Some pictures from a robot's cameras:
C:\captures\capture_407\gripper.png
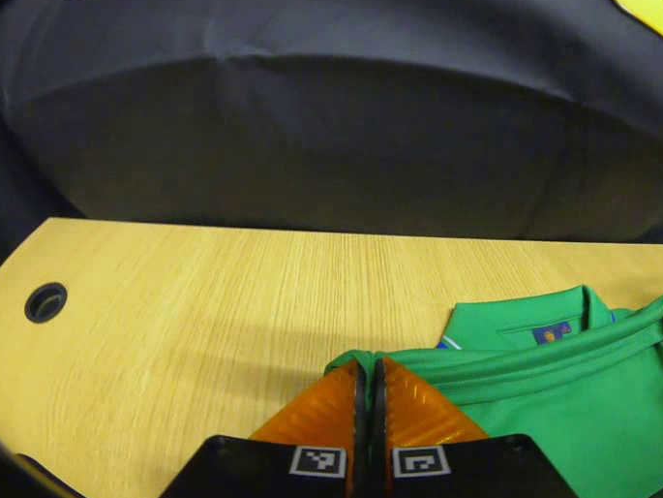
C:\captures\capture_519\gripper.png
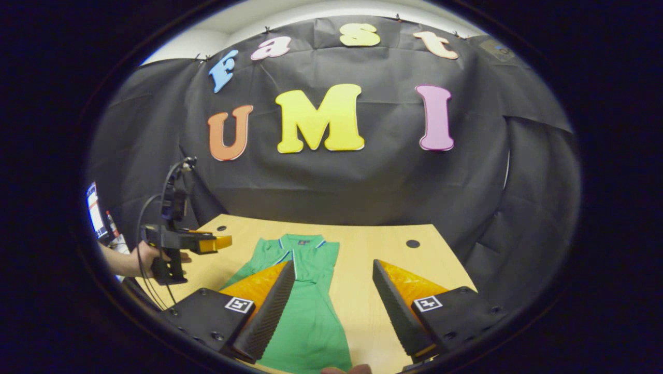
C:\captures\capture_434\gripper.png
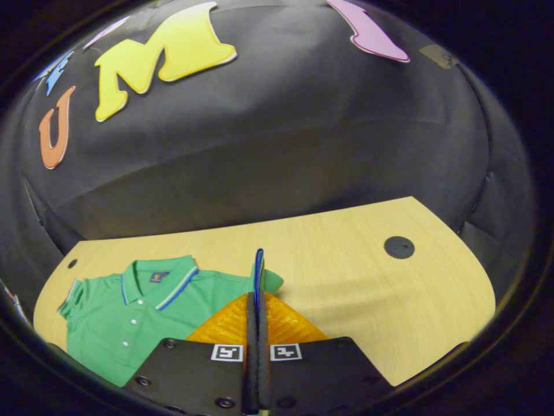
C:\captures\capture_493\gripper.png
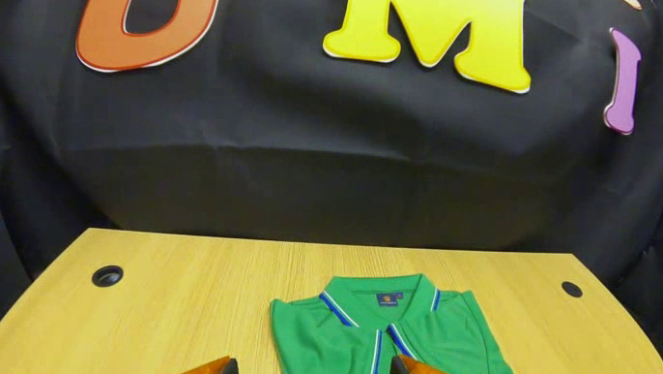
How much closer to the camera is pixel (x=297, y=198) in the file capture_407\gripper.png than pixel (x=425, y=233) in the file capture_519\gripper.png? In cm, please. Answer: 31.0 cm
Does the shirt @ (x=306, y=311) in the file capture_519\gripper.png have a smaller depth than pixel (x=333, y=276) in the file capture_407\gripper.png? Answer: no
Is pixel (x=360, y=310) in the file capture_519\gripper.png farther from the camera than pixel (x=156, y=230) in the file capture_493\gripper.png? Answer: no
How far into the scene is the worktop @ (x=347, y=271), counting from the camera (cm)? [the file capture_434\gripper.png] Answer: 21.8 cm
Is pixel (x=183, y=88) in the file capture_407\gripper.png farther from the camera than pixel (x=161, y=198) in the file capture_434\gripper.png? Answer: no
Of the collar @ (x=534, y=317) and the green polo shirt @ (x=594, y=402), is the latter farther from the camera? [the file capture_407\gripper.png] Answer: no
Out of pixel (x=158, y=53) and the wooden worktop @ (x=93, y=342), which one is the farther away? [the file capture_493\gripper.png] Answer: pixel (x=158, y=53)
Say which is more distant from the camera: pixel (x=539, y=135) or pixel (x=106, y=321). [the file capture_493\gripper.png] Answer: pixel (x=539, y=135)
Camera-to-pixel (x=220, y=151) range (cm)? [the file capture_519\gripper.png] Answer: 67.3 cm
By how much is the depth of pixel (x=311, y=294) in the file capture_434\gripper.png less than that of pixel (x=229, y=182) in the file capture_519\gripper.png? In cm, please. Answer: 51.3 cm
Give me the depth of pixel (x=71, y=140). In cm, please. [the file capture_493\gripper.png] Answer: 39.8 cm
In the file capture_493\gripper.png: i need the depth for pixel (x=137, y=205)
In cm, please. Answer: 46.0 cm
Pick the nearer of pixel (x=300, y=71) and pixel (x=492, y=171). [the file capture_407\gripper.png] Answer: pixel (x=300, y=71)
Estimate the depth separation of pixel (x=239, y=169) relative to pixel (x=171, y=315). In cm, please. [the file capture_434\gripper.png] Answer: 11.9 cm
